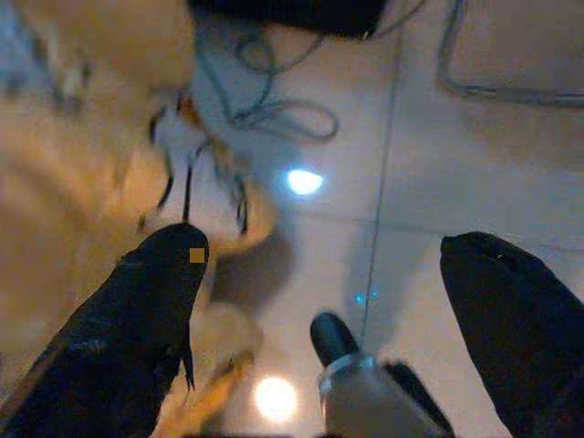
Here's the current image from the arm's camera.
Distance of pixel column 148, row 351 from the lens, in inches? 2.6 inches
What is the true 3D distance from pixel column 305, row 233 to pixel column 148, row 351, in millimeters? 594 millimeters
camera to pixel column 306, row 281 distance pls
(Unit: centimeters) 65.7 centimeters
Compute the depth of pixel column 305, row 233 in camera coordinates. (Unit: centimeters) 66.0 centimeters
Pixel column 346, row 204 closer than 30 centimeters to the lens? Nope
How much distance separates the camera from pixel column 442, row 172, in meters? 0.648 meters
